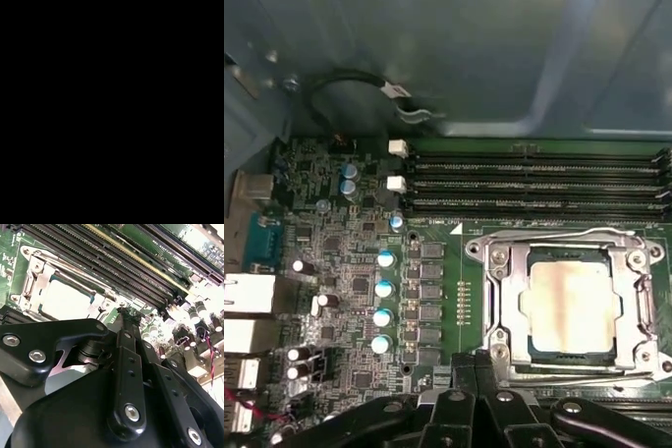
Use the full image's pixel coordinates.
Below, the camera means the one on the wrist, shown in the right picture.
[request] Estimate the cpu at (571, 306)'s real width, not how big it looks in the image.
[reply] 49 mm.
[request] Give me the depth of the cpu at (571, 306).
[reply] 187 mm.
